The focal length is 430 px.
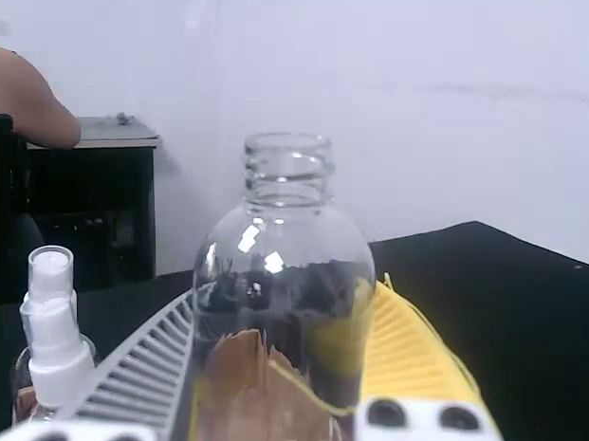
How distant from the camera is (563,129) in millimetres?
651

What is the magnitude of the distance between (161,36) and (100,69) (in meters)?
0.289

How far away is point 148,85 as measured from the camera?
1.772 meters

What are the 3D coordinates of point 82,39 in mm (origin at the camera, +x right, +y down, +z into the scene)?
(-846, -722, 1688)

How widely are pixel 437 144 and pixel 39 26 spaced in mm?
1610

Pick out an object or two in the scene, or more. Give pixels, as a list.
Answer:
- capped bottle [52, 322]
- uncapped clear bottle [283, 275]

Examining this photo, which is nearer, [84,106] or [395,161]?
[395,161]

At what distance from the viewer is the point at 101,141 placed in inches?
64.27

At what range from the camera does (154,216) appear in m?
1.850

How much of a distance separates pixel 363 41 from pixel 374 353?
39.52 inches

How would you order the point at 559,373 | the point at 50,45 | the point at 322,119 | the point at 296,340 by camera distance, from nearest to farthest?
the point at 296,340, the point at 559,373, the point at 322,119, the point at 50,45

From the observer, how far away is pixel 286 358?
0.093 m

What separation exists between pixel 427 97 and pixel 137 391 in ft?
2.861

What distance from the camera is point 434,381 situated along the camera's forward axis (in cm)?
8.7

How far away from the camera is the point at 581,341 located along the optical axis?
1.545ft

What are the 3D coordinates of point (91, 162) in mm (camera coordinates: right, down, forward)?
(-810, -231, 1700)

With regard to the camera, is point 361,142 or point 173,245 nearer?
point 361,142

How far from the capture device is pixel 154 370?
0.089 m
